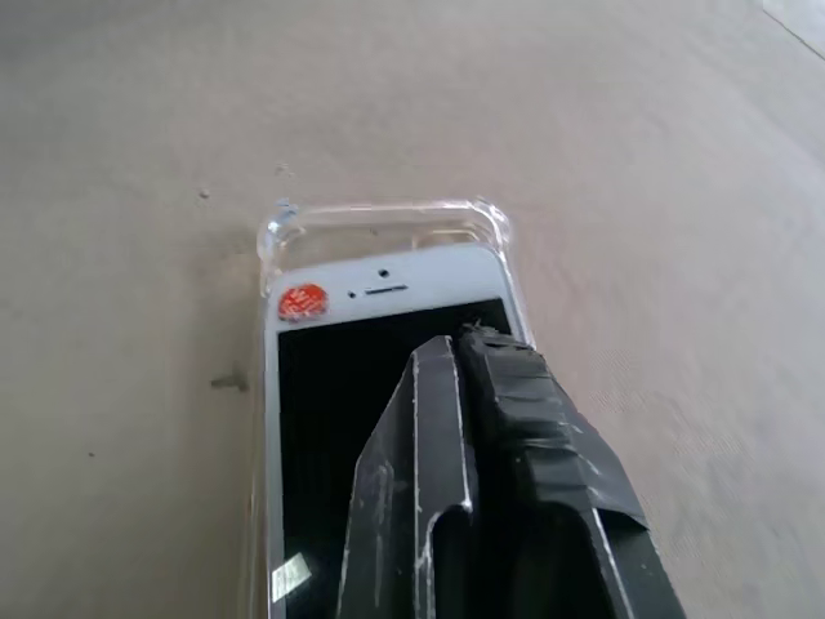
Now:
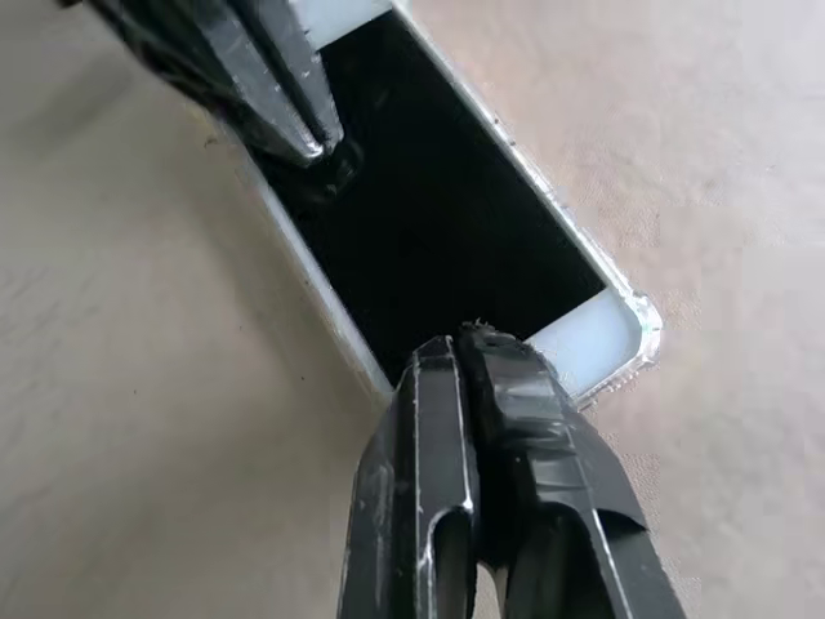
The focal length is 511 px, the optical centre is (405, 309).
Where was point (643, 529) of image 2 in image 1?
on the gripper
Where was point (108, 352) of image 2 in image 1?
out of view
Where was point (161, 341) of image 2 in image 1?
out of view
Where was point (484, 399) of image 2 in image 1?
on the gripper
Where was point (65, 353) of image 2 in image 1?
out of view
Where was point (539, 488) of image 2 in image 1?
on the gripper
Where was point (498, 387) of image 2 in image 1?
on the gripper
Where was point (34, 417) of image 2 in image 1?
out of view
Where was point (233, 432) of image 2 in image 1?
out of view
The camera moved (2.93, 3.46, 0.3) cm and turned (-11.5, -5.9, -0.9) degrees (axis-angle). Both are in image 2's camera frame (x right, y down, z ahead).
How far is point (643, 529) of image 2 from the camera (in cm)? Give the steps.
Match in image 1: it moves with the camera, so can't triangulate
Depth by eye ≈ 5.7 cm
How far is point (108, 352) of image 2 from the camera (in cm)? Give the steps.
Match in image 1: out of view, so can't triangulate
Depth by eye ≈ 10.6 cm
